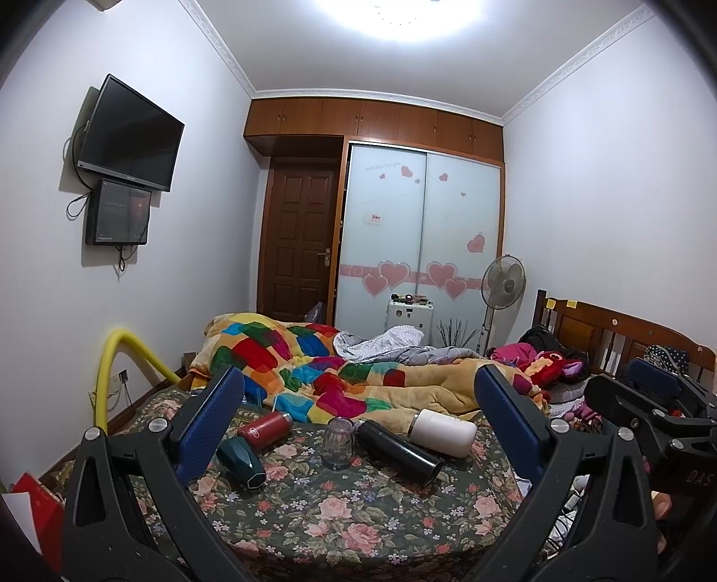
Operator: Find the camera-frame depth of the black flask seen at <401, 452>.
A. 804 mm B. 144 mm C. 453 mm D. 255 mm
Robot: C
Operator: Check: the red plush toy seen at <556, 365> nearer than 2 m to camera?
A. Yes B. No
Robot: A
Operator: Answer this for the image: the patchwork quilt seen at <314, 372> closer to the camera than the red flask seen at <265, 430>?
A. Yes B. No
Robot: B
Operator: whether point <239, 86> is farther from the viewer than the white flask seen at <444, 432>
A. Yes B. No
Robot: A
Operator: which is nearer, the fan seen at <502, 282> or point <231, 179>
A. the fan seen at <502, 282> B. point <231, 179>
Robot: A
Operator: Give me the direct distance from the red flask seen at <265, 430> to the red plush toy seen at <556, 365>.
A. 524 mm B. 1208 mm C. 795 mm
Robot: B
